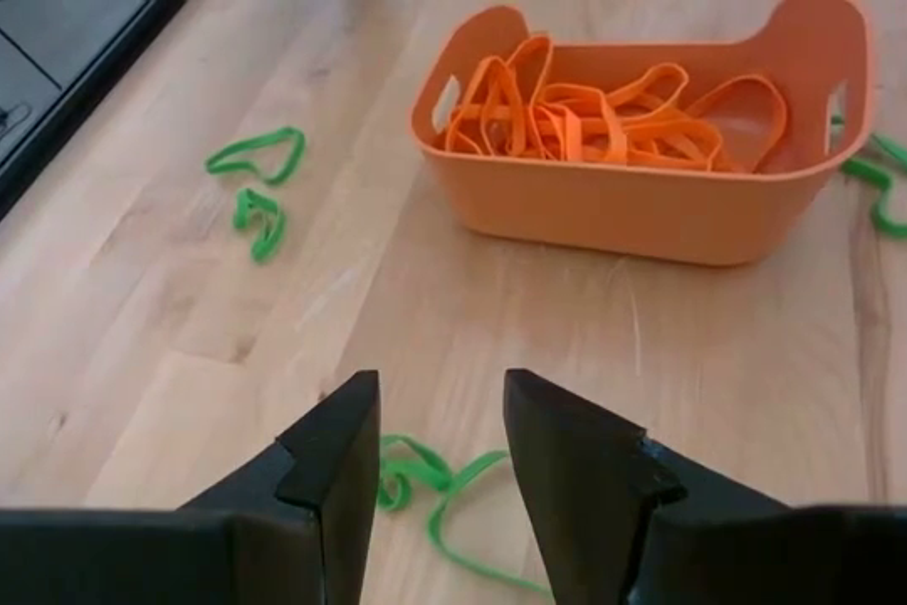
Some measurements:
(1) What vertical offset, in the gripper frame, lies between the orange basket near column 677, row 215 and the gripper's approach axis? No need to be exact. Tell me briefly.
Solution: Around 0.02 meters up, I think.
(2) How much farther forward along the approach axis is the orange basket than the fingertips? No need to be exact. Tell me briefly.
Solution: 0.09 meters or so.
(3) Relative to the gripper, is the orange basket on the left?
Solution: no
